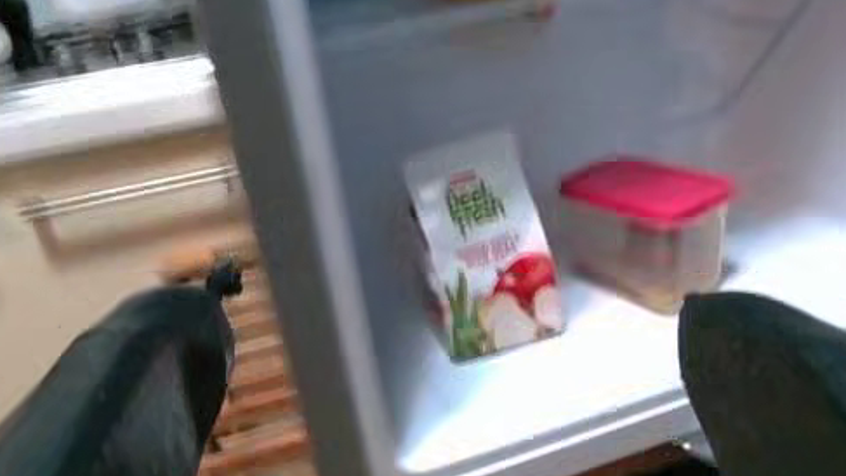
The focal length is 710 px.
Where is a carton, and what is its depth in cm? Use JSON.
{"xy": [483, 247], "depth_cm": 40.4}
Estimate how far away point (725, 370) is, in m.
0.089
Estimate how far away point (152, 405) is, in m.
0.074
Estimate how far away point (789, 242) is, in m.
0.487
